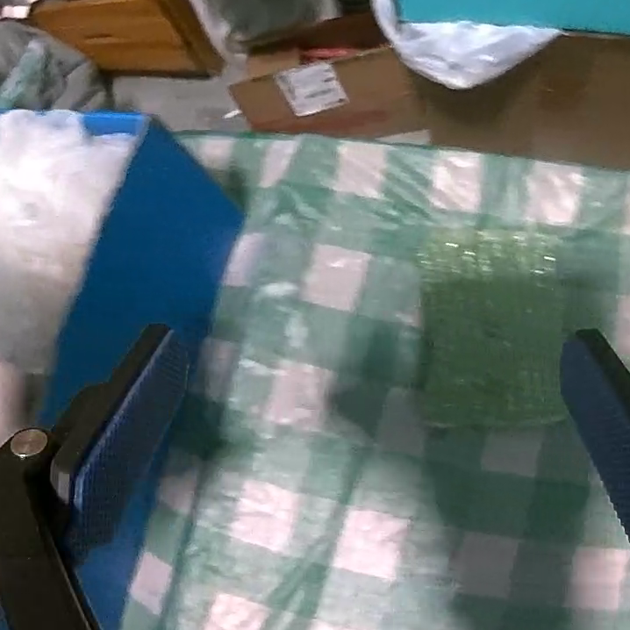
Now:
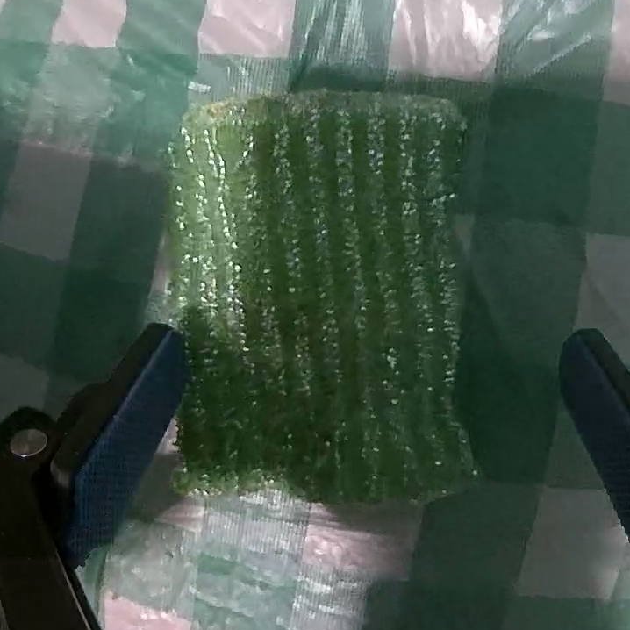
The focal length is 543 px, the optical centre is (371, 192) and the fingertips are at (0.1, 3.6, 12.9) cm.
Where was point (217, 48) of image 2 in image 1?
[439, 205]
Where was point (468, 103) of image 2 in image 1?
[563, 236]
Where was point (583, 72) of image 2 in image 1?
[614, 221]
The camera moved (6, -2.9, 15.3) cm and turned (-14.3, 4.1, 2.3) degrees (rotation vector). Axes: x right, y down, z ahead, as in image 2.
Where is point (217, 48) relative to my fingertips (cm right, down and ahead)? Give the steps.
Match in image 1: (439, 205)
Lens distortion: small
Corrected for the turn = (439, 205) rotated by (14.3, -4.1, -2.3) degrees = (399, 66)
Parallax in x = 399 - 217 = 182 px
Pixels from centre = 399 - 371 = 28 px
Depth = (focal length * move right - pixels from centre * move ahead) / parallax = (543 * 6 - 28 * 15.3) / 182 = (3258 - 428.4) / 182 = 2829.6 / 182 = 15.5 cm
Right of the camera ≈ -4.6 cm
Down from the camera ≈ -4.3 cm
From the fingertips = (right, down, depth) - fingertips = (-4.6, -4.3, 15.5) - (0.1, 3.6, 12.9) = (-4.7, -7.9, 2.6) cm
Between the fingers? no
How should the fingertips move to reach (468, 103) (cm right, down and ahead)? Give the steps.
Match in image 1: (563, 236)
Lens distortion: too large to triangulate
Estimated depth ≈ 13.5 cm
Right of the camera = (x - centre x) * depth / focal length = (468 - 371) * 13.5 / 543 = 2.4 cm
Down from the camera = (y - centre y) * depth / focal length = (103 - 192) * 13.5 / 543 = -2.2 cm
From the fingertips = (right, down, depth) - fingertips = (2.4, -2.2, 13.5) - (0.1, 3.6, 12.9) = (2.3, -5.8, 0.6) cm
Between the fingers? no
